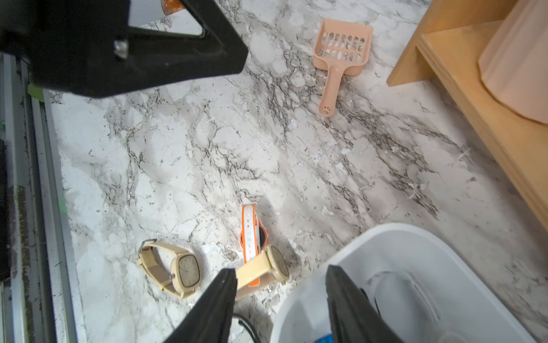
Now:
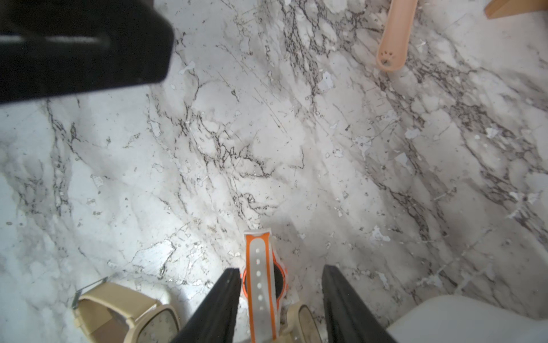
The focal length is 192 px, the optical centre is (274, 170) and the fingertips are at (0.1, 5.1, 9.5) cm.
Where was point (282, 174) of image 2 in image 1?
[265, 177]
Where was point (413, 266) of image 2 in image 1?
[348, 229]
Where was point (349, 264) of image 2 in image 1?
[308, 229]
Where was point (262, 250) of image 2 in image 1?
[251, 213]
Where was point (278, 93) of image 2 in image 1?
[264, 131]
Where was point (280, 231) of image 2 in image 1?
[264, 210]
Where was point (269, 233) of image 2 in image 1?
[255, 204]
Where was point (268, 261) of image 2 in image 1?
[255, 220]
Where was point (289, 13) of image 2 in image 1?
[271, 88]
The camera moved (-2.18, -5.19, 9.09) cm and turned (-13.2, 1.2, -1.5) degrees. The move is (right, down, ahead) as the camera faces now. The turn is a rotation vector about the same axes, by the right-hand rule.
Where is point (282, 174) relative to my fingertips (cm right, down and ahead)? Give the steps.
In image 1: (265, 177)
Lens distortion: small
Without the rotation = (265, 177) rotated by (13.2, -1.2, 1.5) degrees = (261, 132)
Shift in y = 132 − 174 = -42 px
Pixels from centre = 132 − 170 = -38 px
Depth = (focal length × move down − pixels from centre × move ahead) / shift = (192 × (-5.19) − (-38) × 9.09) / (-42) = (-996.48 − (-345.42)) / (-42) = -651.06 / (-42) = 15.5 cm
Right of the camera = (x − centre x) × depth / focal length = (282 − 274) × 15.5 / 192 = 0.6 cm
Down from the camera = (y − centre y) × depth / focal length = (174 − 170) × 15.5 / 192 = 0.3 cm
From the fingertips = (right, down, depth) − fingertips = (0.6, 0.3, 15.5) − (0.1, 5.1, 9.5) = (0.5, -4.8, 6.0) cm
Is that point where the fingertips would close? no
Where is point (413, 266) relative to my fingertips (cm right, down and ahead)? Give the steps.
In image 1: (348, 229)
Lens distortion: small
Without the rotation = (348, 229) rotated by (13.2, -1.2, 1.5) degrees = (339, 185)
Shift in y = 185 − 266 = -81 px
Pixels from centre = 185 − 170 = 15 px
Depth = (focal length × move down − pixels from centre × move ahead) / shift = (192 × (-5.19) − 15 × 9.09) / (-81) = (-996.48 − 136.35) / (-81) = -1132.83 / (-81) = 14.0 cm
Right of the camera ≈ 10.1 cm
Down from the camera ≈ 6.6 cm
From the fingertips = (right, down, depth) − fingertips = (10.1, 6.6, 14.0) − (0.1, 5.1, 9.5) = (10.0, 1.5, 4.5) cm
Is that point where the fingertips would close? no
